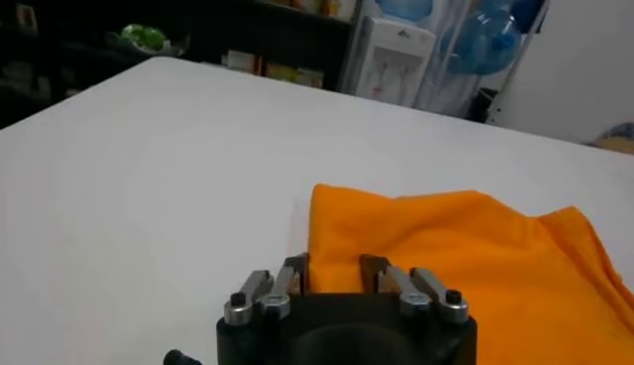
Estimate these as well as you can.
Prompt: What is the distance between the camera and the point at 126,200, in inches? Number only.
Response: 9.7

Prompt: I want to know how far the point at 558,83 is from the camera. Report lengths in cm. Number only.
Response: 192.5

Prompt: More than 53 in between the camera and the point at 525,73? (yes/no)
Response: yes

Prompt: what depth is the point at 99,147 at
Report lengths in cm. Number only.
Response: 30.0

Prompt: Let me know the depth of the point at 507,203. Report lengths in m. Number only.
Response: 0.379

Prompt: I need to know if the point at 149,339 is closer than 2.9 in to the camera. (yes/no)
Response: no

